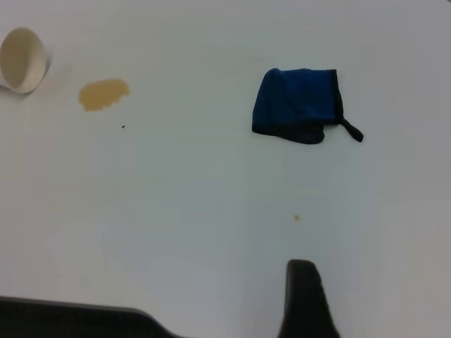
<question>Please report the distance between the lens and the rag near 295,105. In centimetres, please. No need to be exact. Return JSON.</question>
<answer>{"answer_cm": 60}</answer>
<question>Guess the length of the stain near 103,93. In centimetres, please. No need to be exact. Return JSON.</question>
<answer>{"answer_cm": 7}</answer>
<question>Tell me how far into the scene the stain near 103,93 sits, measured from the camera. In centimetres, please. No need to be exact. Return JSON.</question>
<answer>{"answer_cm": 62}</answer>
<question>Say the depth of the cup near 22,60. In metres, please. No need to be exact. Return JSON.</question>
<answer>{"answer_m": 0.64}</answer>
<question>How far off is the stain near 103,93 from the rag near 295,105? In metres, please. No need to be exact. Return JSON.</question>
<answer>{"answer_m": 0.28}</answer>
